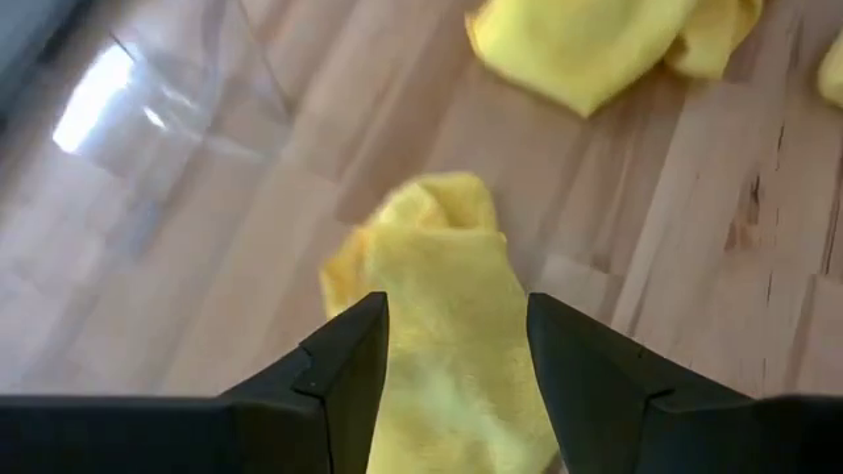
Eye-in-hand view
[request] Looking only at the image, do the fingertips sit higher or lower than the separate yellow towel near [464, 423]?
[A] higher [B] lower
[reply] A
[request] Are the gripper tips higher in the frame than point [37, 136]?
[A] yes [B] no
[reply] B
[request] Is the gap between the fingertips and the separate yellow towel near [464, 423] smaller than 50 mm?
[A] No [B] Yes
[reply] A
